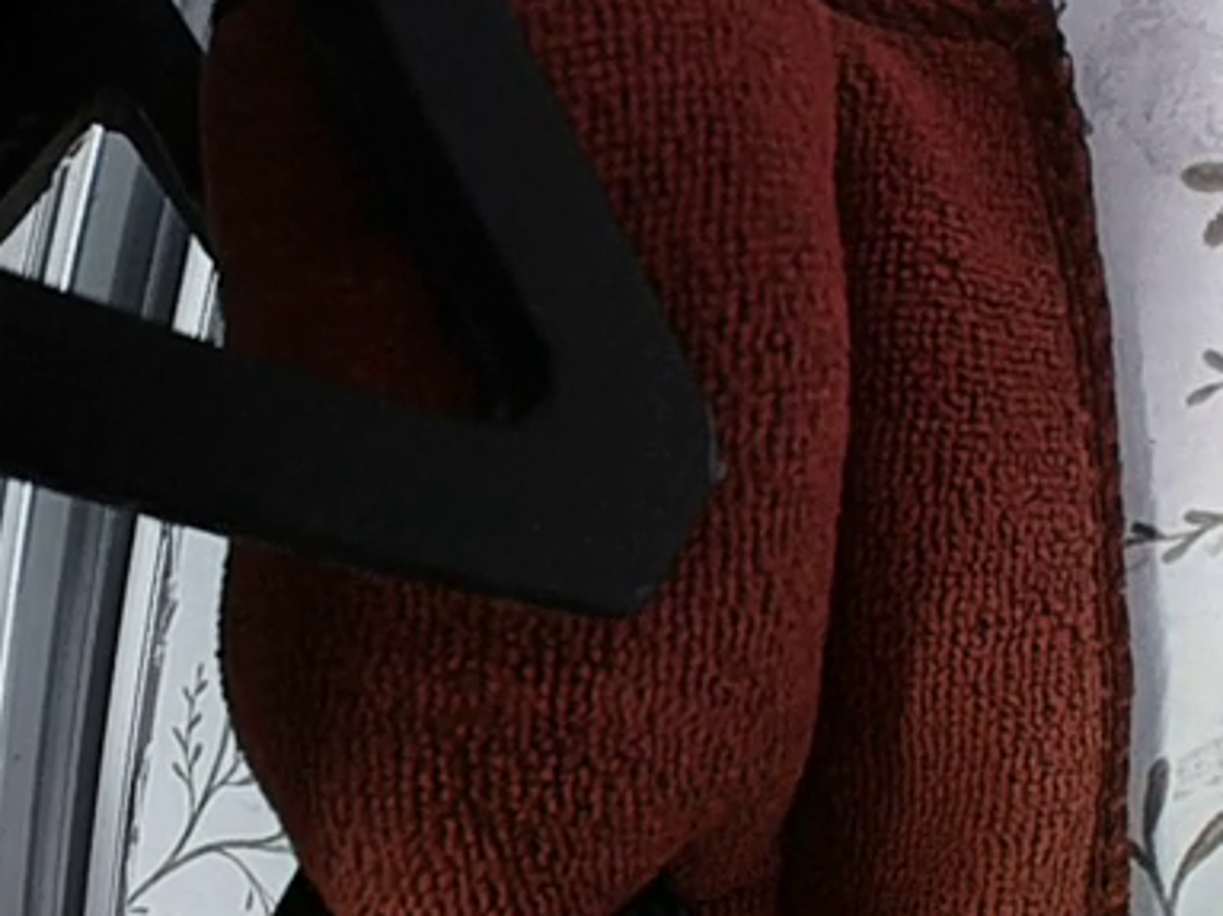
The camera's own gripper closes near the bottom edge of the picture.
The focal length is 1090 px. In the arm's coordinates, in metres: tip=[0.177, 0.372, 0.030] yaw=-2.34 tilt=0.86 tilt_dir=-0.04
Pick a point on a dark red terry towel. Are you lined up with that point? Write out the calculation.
Dark red terry towel: at (483, 770)
Where the gripper would land, going straight down: (486, 886)
Gap right in the image ≈ 0.015 m
Gap up in the image ≈ 0.017 m
Image right, in the arm's axes = (cos(yaw), sin(yaw)) = (cos(-2.34), sin(-2.34)) = (-0.696, -0.718)
Image up, in the arm's axes = (-sin(yaw), cos(yaw)) = (0.718, -0.696)
Move = gap right × image right + gap up × image up = 0.015 × (-0.696, -0.718) + 0.017 × (0.718, -0.696) = (0.002, -0.023) m
New position = tip + move = (0.177, 0.372) + (0.002, -0.023) = (0.179, 0.349) m
Length of the move = √(0.002² + (-0.023)²) = 0.023 m
Lined up (within 0.02 m)? 0.023 ≥ 0.02, so no
